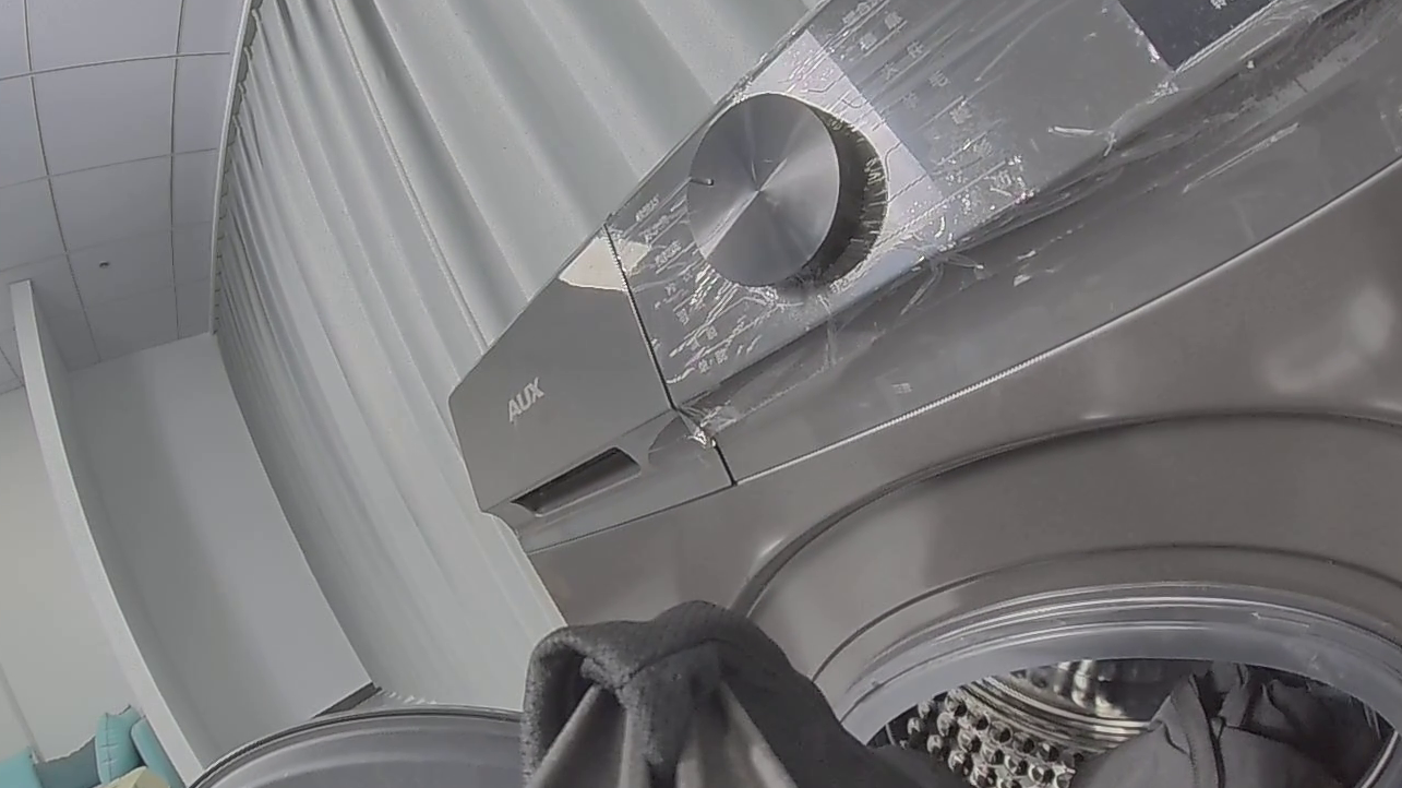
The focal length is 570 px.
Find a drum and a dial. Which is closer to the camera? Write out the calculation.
Drum: at (994, 762), depth ≈ 43.3 cm
Dial: at (769, 192), depth ≈ 16.7 cm
Depths: 16.7 < 43.3
Answer: dial
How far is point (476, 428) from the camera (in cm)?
36.3
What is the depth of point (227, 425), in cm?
333.7
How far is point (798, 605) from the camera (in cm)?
24.4
